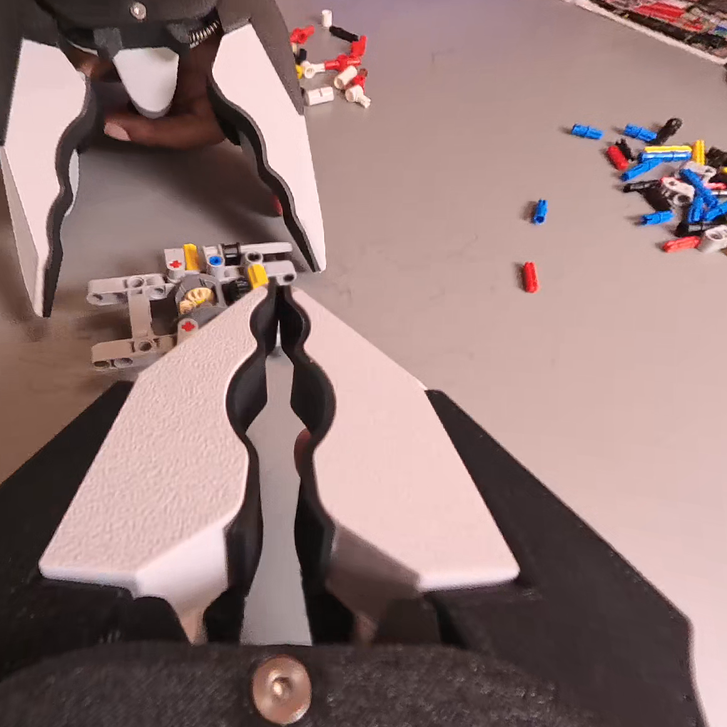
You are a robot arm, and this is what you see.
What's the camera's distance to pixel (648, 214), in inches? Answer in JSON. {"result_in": 10.3}
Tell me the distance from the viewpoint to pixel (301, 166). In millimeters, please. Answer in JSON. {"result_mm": 202}
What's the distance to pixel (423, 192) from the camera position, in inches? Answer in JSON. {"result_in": 10.4}
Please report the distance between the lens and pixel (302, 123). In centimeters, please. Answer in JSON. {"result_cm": 19.9}
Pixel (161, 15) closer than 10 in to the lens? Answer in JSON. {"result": true}
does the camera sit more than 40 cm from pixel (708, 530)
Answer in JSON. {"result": false}
